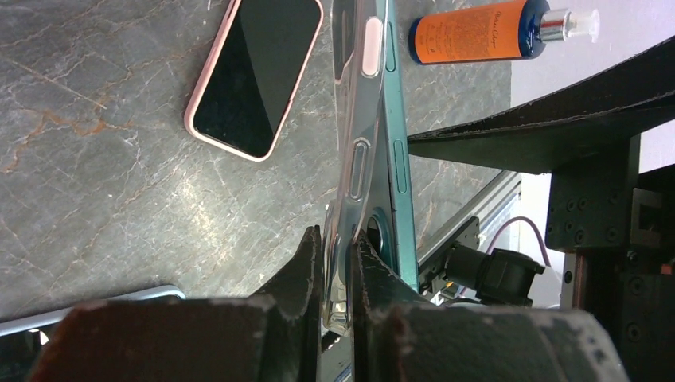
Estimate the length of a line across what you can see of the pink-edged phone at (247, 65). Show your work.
True size ≈ 7.6 cm
Edge pixels: (211, 51), (297, 85)
Apparent size = √((297 - 211)² + (85 - 51)²) = 92 px
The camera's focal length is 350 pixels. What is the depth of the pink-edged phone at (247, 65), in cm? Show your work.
Depth = focal length × true size / apparent size = 350 × 7.6 / 92 = 28.9 cm
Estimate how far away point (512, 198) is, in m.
0.74
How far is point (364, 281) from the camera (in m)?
0.09
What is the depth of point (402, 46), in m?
0.40
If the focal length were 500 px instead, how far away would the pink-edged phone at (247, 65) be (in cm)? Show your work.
Depth = focal length × true size / apparent size = 500 × 7.6 / 92 = 41.3 cm
